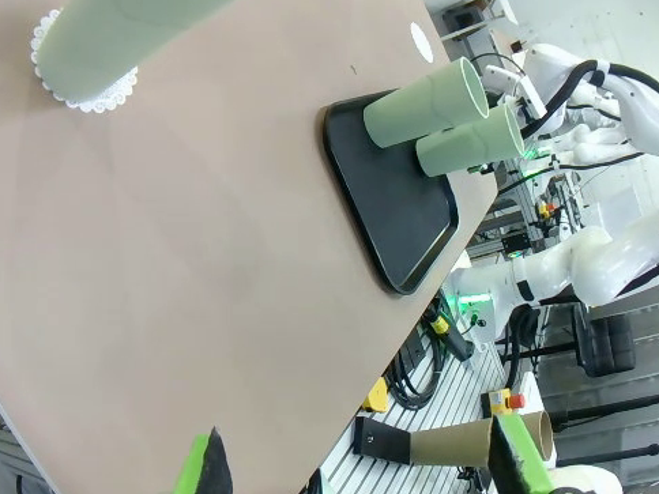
Prompt: Compared with point [282, 478], is point [296, 354] closer to the camera? (Y/N)
Response: N

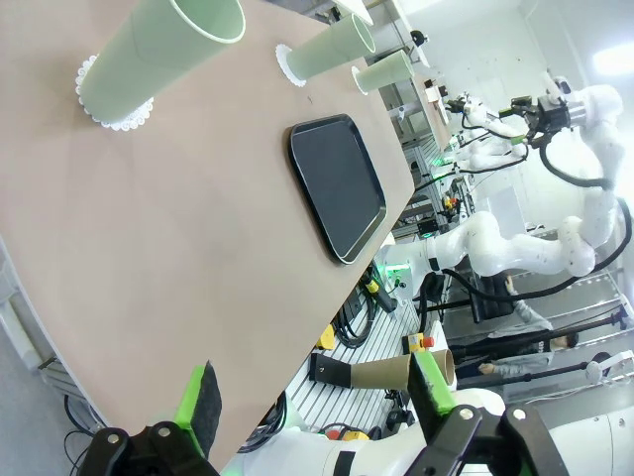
Prompt: Compared with point [338, 365], is point [316, 263] closer to the camera? (Y/N)
Response: Y

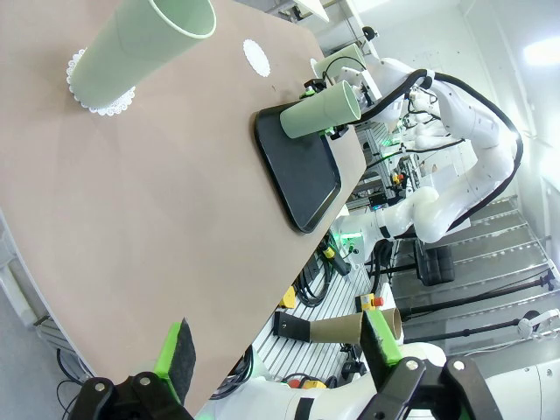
Prompt: Compared with point [511, 236], is point [243, 180] closer to the camera? (Y/N)
Response: Y

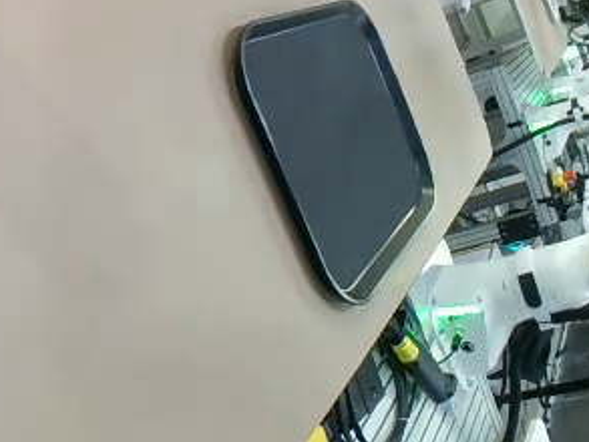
Prompt: Compared with point [469, 398], is point [318, 406] closer to the camera? (Y/N)
Response: Y

